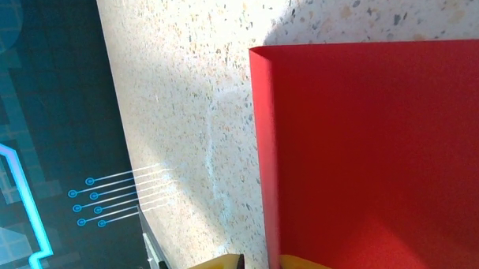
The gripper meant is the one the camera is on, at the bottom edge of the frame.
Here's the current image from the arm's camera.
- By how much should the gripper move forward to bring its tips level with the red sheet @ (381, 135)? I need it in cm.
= 1.3
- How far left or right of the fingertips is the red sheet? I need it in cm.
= right: 3.5
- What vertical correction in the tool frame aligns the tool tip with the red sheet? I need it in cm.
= up: 3.8
